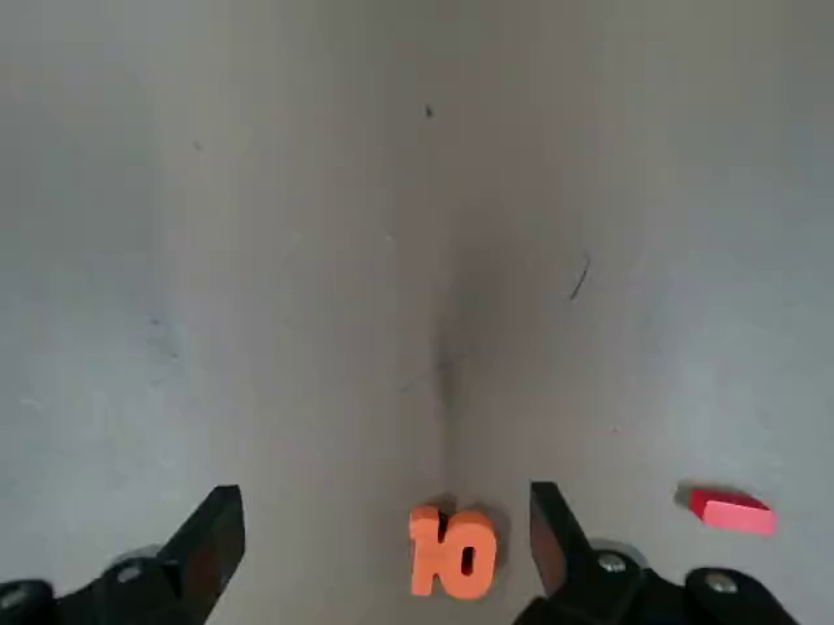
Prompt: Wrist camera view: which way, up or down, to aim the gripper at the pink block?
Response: Down

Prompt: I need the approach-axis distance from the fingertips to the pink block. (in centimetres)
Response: About 6.1 centimeters

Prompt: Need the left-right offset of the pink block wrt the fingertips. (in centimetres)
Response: Right: 14.3 centimeters

